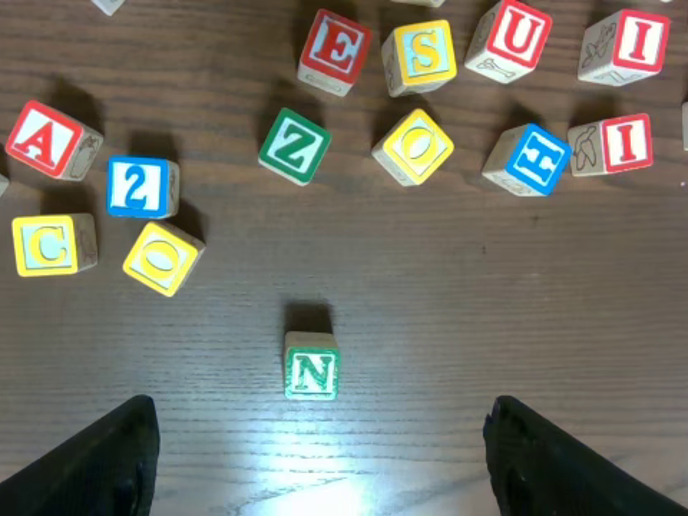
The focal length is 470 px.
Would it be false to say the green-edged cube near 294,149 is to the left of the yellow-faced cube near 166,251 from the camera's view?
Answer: yes
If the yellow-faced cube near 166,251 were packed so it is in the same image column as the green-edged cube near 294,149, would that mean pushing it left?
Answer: no
